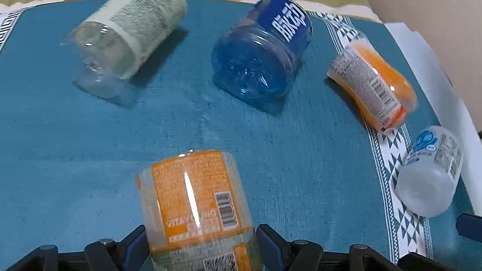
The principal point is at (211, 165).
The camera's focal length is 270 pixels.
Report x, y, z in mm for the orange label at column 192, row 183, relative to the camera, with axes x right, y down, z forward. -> (-5, 6, 120)
